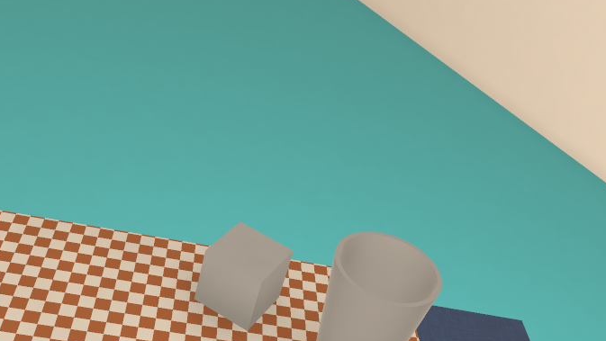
Operator: What's the as-the-crow-flies distance from the block @ [242, 274] to the point at [402, 190]?
Robot: 2.063 meters
Operator: What's the as-the-crow-flies distance from the point at [31, 131] to the point at [393, 290]?
Robot: 1.992 meters
Operator: What's the as-the-crow-flies distance from the point at [193, 233] to the point at [429, 312]?
Robot: 1.520 meters
Operator: What's the as-the-crow-flies distance from the point at [288, 255] to the point at [239, 253]?
Robot: 0.037 meters
